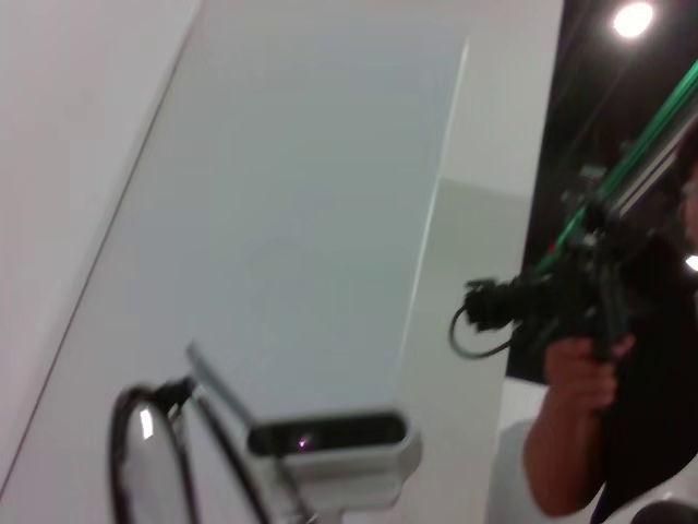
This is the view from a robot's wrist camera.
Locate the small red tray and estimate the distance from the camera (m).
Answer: Not in this picture
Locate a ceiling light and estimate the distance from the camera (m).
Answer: (633,19), 3.51 m
